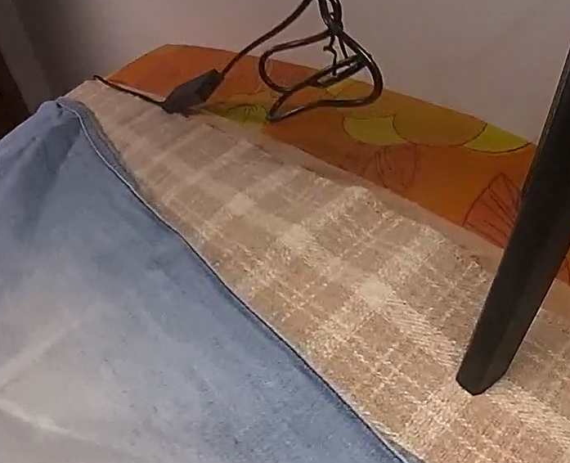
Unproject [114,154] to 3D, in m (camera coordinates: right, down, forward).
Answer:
(-0.118, -0.057, 0.337)

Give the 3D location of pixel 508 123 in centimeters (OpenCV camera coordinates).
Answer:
(10.9, -5.9, 23.9)

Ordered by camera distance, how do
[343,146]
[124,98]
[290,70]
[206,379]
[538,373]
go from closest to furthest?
[538,373]
[206,379]
[343,146]
[290,70]
[124,98]

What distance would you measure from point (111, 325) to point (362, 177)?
132mm

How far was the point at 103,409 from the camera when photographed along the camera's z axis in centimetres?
18.1

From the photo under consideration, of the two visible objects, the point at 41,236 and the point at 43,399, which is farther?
the point at 41,236

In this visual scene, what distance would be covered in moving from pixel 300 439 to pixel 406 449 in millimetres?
34

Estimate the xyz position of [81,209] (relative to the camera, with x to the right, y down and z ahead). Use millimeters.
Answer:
(-125, -19, 295)

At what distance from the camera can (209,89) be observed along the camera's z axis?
35.4 cm

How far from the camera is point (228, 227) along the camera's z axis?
237 millimetres

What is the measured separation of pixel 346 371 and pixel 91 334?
0.388 feet

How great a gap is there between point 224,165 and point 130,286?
8.6cm

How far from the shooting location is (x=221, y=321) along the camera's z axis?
195 mm

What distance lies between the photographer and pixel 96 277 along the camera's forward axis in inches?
9.43

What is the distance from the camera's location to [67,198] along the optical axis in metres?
0.315

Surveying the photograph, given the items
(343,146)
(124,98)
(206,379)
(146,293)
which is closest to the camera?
(206,379)

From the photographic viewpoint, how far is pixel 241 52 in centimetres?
40.2

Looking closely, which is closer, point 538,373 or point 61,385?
point 538,373

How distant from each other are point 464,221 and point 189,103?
0.747ft

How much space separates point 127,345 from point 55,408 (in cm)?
4.1

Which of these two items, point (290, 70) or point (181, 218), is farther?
point (290, 70)

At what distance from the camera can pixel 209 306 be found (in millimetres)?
203

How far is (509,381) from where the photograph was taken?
0.479 feet
